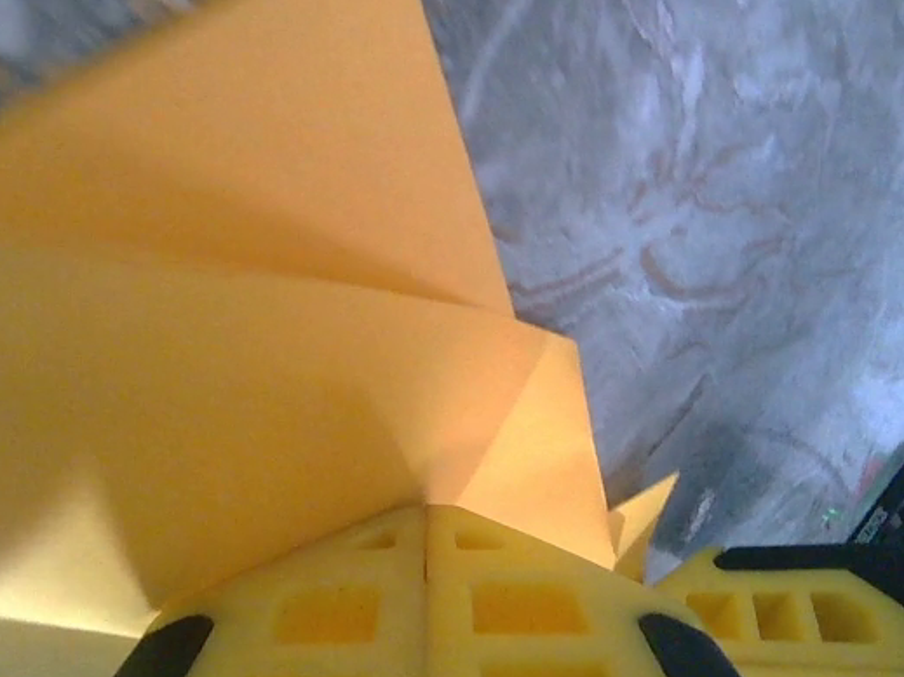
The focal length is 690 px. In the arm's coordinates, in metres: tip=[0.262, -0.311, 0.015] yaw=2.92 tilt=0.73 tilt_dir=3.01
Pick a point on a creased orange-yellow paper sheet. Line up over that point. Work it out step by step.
Creased orange-yellow paper sheet: pixel (180, 322)
Going straight down, the gripper lands at: (414, 541)
Gap right in the image: about -0.028 m
Gap up in the image: about 0.042 m
Image right, in the arm's axes = (cos(yaw), sin(yaw)) = (cos(2.92), sin(2.92)) = (-0.976, 0.220)
Image up, in the arm's axes = (-sin(yaw), cos(yaw)) = (-0.220, -0.976)
Move = gap right * image right + gap up * image up = -0.028 * (-0.976, 0.220) + 0.042 * (-0.220, -0.976) = (0.018, -0.047) m
Goal = tip + move = (0.262, -0.311) + (0.018, -0.047) = (0.280, -0.358) m
Distance to move = sqrt(0.018^2 + (-0.047)^2) = 0.050 m
Lined up before the move (within 0.02 m)? 0.050 >= 0.02, so no
